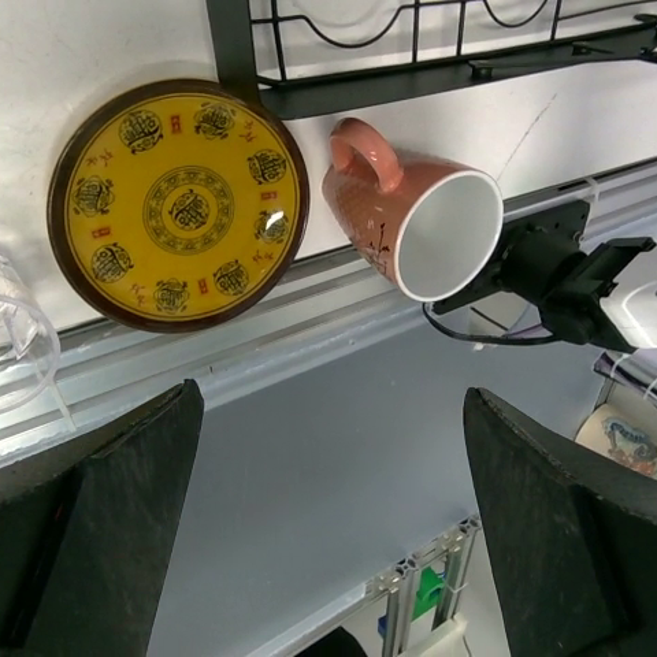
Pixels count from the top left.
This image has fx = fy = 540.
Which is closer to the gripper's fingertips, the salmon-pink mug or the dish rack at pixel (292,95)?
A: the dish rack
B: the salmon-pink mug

A

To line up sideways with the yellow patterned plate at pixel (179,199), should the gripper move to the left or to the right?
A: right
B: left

B

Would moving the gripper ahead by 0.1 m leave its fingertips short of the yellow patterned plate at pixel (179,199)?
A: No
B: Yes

B

